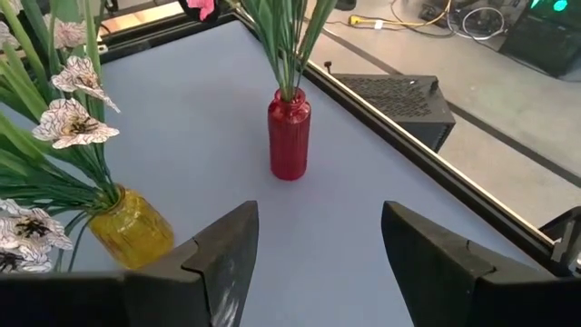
Input: If this photo were flipped left-to-right, would the yellow vase at pixel column 132, row 226 be to the right or left of the red vase at pixel column 290, row 136?
Output: Right
Input: Suppose the red vase at pixel column 290, row 136 slid a tiny bit left within the picture. Would its on-screen distance from the yellow vase at pixel column 132, row 226 grow?
Output: No
Input: If the image were displayed upside down on a monitor, which of the red vase at pixel column 290, row 136 or the yellow vase at pixel column 132, row 226 would a viewer see further down the screen?
Output: The red vase
